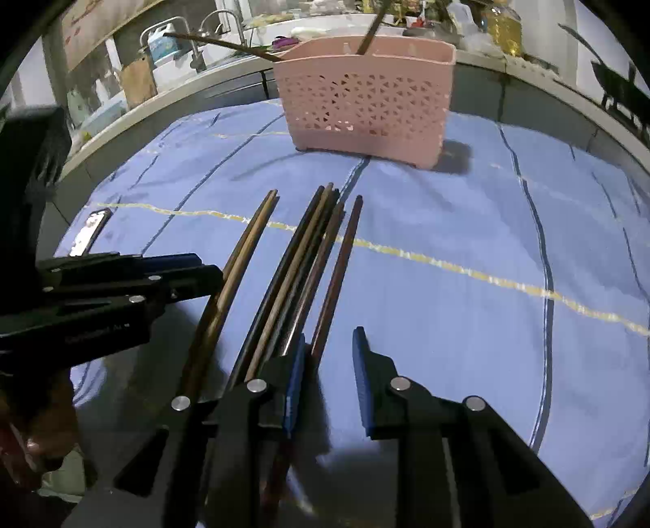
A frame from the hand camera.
the spot at x=175, y=162 depth (cm) ... 28.1
line length the spot at x=410, y=224 to the spot at x=446, y=141 (cm) ... 16.1
the spot at x=446, y=141 distance to camera (cm) ... 23.5
camera depth of the spot at x=268, y=347 (cm) ... 12.9
